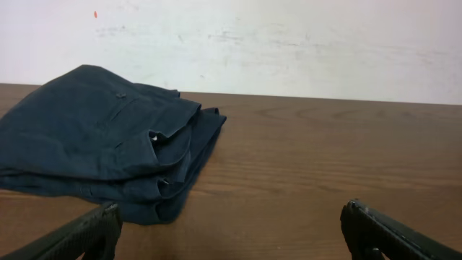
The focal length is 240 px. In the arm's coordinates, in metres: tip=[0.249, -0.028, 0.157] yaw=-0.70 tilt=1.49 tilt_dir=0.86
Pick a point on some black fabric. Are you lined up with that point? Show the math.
Black fabric: at (108, 141)
Where the gripper would land if lowered straight down: below the picture
Offset right in the picture ≈ -0.143 m
Offset up in the picture ≈ 0.179 m
Picture right, in the arm's axes = (cos(yaw), sin(yaw)) = (cos(-0.70), sin(-0.70)) = (0.765, -0.644)
Picture up, in the arm's axes = (-sin(yaw), cos(yaw)) = (0.644, 0.765)
Move = offset right × picture right + offset up × picture up = -0.143 × (0.765, -0.644) + 0.179 × (0.644, 0.765) = (0.006, 0.229) m
New position = tip + move = (0.249, -0.028) + (0.006, 0.229) = (0.255, 0.201) m
Length of the move = √(0.006² + 0.229²) = 0.229 m
Lined up (within 0.02 m)? 0.229 ≥ 0.02, so no
